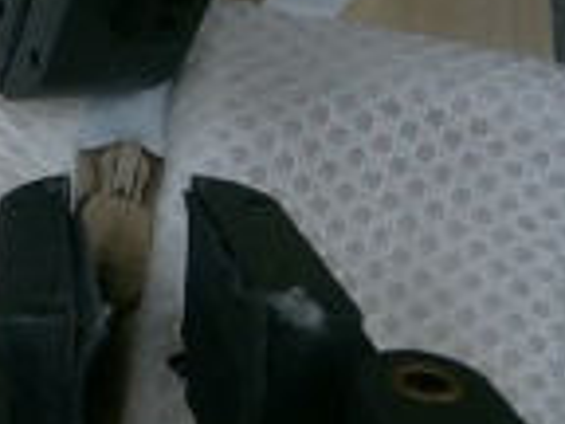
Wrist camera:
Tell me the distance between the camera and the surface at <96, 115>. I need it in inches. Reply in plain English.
4.9 inches or so.
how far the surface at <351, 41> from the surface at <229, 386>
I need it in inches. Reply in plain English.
My estimate is 2.8 inches.
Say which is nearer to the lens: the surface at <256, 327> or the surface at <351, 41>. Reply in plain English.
The surface at <256, 327> is closer to the camera.
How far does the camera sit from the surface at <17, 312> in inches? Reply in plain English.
Its depth is about 2.6 inches.
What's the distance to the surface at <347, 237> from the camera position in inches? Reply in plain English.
It's 4.9 inches away.
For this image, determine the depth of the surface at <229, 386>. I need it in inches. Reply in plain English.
That's 3.1 inches.
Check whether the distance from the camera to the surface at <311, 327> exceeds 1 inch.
yep
